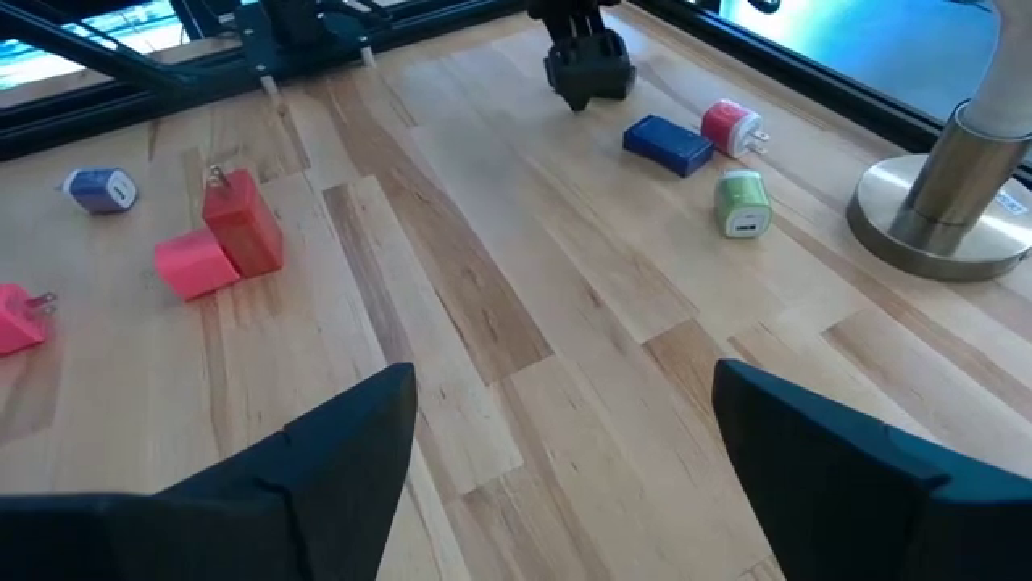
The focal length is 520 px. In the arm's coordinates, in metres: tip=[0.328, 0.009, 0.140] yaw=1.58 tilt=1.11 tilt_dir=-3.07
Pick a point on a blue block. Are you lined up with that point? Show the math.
Blue block: at (657, 139)
Spot straight below the gripper: (603, 576)
Error right in the picture ≈ 0.071 m
Error up in the picture ≈ 0.296 m
Picture right, in the arm's axes = (cos(yaw), sin(yaw)) = (cos(1.58), sin(1.58)) = (-0.009, 1.000)
Picture up, in the arm's axes = (-sin(yaw), cos(yaw)) = (-1.000, -0.009)
Move = error right × picture right + error up × picture up = 0.071 × (-0.009, 1.000) + 0.296 × (-1.000, -0.009) = (-0.297, 0.068) m
New position = tip + move = (0.328, 0.009) + (-0.297, 0.068) = (0.031, 0.077) m
Length of the move = √((-0.297)² + 0.068²) = 0.305 m
Lined up (within 0.02 m)? 0.305 ≥ 0.02, so no
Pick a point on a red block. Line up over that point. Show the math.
Red block: at (237, 217)
Spot straight below the gripper: (603, 576)
Error right in the picture ≈ -0.208 m
Error up in the picture ≈ 0.195 m
Picture right, in the arm's axes = (cos(yaw), sin(yaw)) = (cos(1.58), sin(1.58)) = (-0.009, 1.000)
Picture up, in the arm's axes = (-sin(yaw), cos(yaw)) = (-1.000, -0.009)
Move = error right × picture right + error up × picture up = -0.208 × (-0.009, 1.000) + 0.195 × (-1.000, -0.009) = (-0.193, -0.210) m
New position = tip + move = (0.328, 0.009) + (-0.193, -0.210) = (0.135, -0.201) m
Length of the move = √((-0.193)² + (-0.210)²) = 0.285 m
Lined up before moving (within 0.02 m)? 0.285 ≥ 0.02, so no
